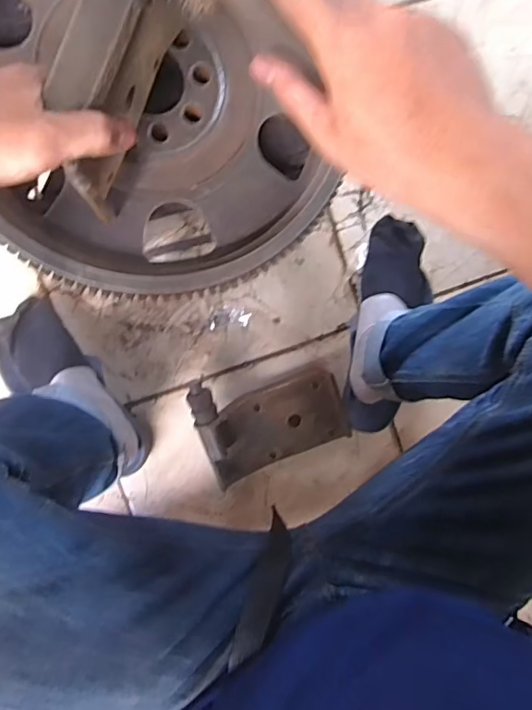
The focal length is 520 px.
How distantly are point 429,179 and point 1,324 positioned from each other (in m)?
0.568

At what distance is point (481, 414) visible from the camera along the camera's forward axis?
1.321ft

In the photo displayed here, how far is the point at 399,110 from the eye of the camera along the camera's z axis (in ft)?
0.777

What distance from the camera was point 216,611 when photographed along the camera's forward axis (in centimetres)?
40.0

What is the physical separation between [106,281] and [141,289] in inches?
1.03

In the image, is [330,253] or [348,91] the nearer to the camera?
[348,91]

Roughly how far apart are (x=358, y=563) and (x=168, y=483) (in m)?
0.349

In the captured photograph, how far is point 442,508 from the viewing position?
42.4cm

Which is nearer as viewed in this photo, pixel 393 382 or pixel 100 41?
pixel 100 41

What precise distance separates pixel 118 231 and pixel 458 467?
32.1 centimetres

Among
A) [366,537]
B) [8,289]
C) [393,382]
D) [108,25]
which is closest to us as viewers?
[108,25]

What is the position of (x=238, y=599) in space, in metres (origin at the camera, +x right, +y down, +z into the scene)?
(-0.022, 0.194, 0.414)

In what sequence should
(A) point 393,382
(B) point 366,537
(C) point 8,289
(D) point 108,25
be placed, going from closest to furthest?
1. (D) point 108,25
2. (B) point 366,537
3. (A) point 393,382
4. (C) point 8,289

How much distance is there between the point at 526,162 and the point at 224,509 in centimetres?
62.8

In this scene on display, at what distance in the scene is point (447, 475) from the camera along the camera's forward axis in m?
0.417

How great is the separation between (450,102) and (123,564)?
33.3 cm

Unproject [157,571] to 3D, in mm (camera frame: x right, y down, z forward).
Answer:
(-78, 156, 374)

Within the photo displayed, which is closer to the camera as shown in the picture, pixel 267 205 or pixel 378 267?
pixel 267 205

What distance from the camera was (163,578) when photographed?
0.376m

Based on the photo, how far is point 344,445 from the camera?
2.543 feet

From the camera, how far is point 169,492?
729 mm

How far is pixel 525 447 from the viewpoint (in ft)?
1.222

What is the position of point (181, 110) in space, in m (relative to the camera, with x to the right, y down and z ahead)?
(-0.064, -0.186, 0.395)
